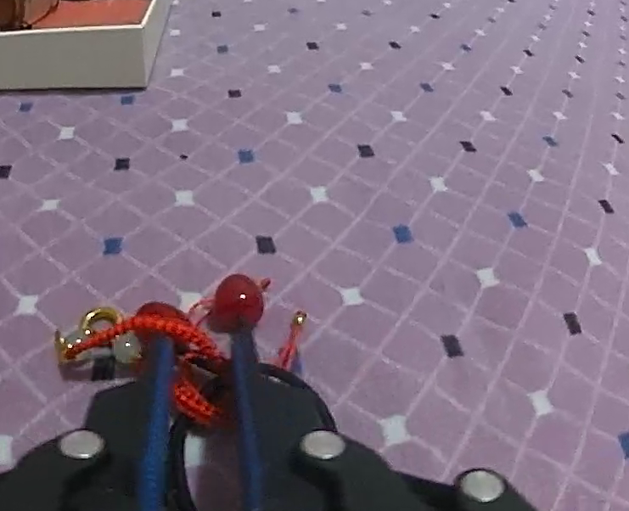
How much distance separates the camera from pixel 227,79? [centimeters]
26.1 centimeters

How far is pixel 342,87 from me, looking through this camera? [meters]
0.266 meters

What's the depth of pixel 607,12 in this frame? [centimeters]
45.3 centimeters

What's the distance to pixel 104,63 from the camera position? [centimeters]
23.0 centimeters

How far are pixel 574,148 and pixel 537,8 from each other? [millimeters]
233 millimeters

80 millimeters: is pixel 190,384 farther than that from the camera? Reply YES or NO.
YES

